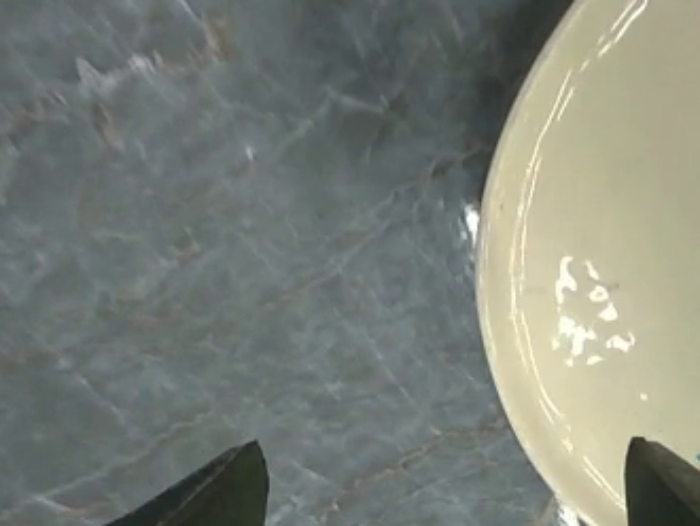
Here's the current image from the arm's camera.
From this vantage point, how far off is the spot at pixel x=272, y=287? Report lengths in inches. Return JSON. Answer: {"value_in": 8.9}
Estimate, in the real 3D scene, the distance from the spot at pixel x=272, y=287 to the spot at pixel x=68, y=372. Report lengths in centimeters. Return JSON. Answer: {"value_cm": 6.9}
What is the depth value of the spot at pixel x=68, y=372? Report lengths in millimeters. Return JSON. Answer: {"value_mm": 248}
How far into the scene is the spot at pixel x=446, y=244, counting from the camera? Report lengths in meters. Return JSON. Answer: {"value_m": 0.212}
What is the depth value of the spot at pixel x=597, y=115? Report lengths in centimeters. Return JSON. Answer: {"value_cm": 18.7}
